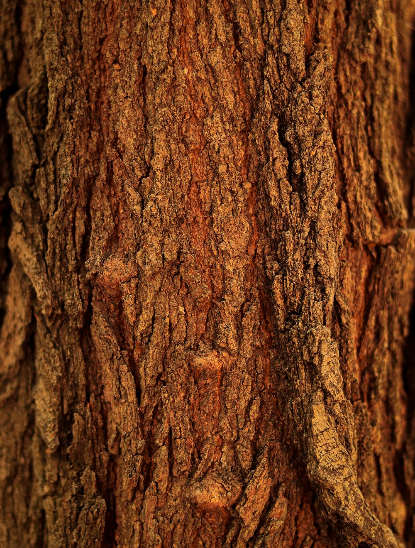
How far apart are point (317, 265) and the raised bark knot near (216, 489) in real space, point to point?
203mm
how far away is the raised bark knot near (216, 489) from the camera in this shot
548mm
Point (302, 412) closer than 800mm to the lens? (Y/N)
Y
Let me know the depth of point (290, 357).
548mm
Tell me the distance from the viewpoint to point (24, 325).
619mm
